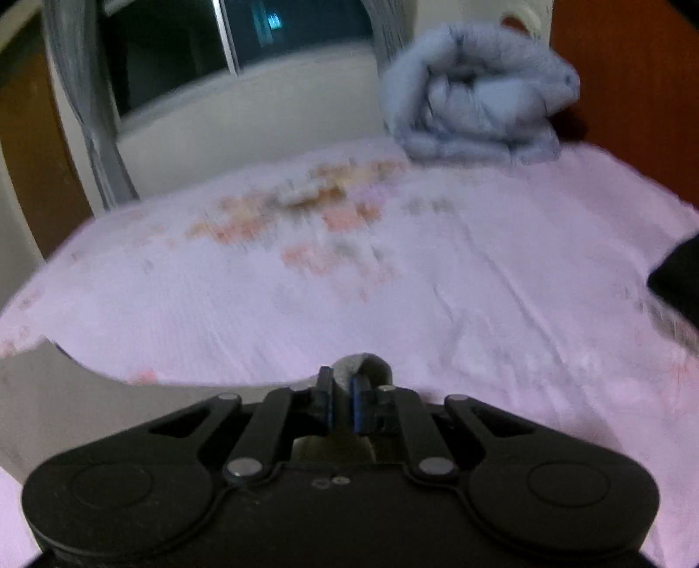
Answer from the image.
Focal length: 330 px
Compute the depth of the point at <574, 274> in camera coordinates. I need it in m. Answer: 0.31 metres
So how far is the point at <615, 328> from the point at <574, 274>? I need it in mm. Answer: 93 millimetres
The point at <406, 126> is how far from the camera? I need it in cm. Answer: 61 centimetres
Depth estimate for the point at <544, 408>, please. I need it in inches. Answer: 8 inches
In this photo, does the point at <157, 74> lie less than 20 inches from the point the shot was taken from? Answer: no
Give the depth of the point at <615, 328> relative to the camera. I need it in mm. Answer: 236 millimetres
